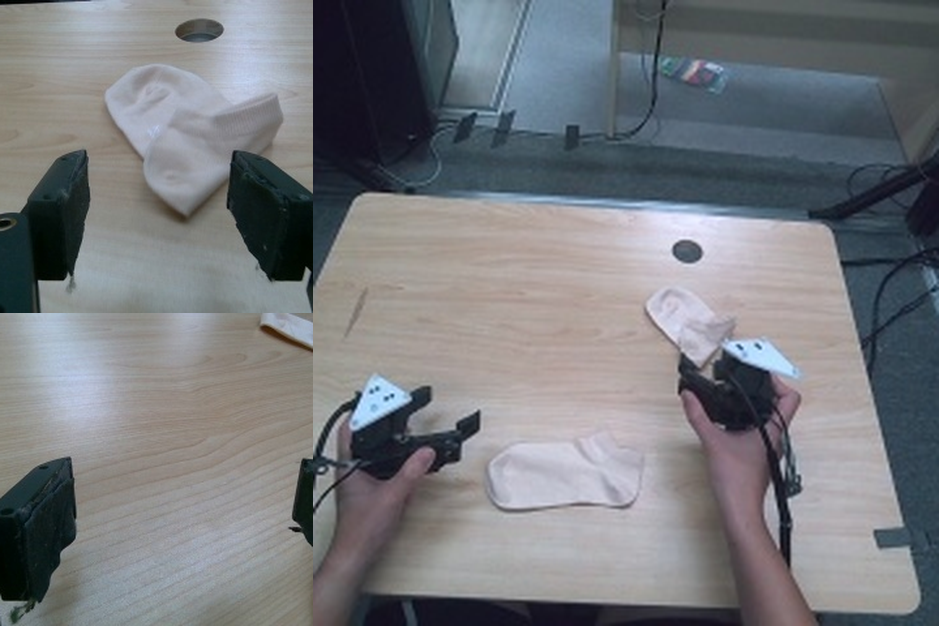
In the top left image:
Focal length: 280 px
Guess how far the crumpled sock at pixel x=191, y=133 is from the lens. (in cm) The camera is 18.6 cm from the crumpled sock at pixel x=191, y=133.
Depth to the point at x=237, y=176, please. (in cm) I'd estimate 9.4 cm.
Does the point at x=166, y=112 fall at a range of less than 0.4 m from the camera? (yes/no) Yes.
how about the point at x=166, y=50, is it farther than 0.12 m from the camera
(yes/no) Yes.
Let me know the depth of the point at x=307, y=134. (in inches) Close to 7.9 in.
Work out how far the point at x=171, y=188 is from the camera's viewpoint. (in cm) It's roughly 16.7 cm from the lens.
